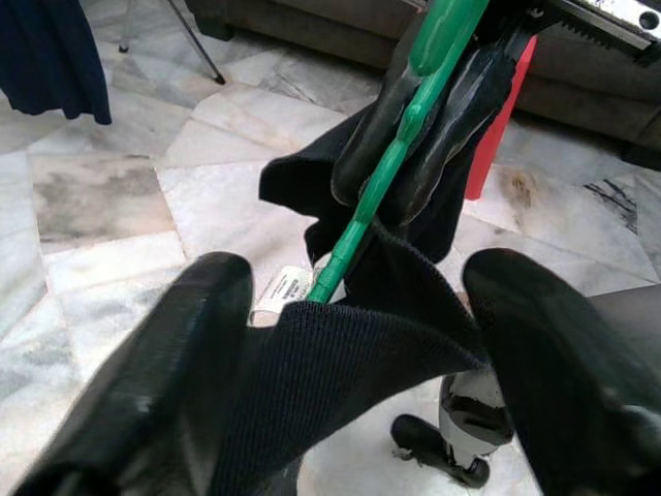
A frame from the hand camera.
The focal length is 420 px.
pixel (x=25, y=221) depth from viewpoint - 104.2 centimetres
pixel (x=71, y=343) distance to camera - 89.0 centimetres
closer one (pixel (x=32, y=220), pixel (x=510, y=464)) - pixel (x=510, y=464)
pixel (x=533, y=204) depth from viewpoint - 123.6 centimetres
pixel (x=90, y=161) observed depth - 116.9 centimetres
pixel (x=122, y=309) observed depth - 94.2 centimetres
Euclidean pixel (x=122, y=309)–pixel (x=533, y=204) - 114.1 centimetres
distance from pixel (x=90, y=161) to pixel (x=32, y=220) - 22.6 centimetres
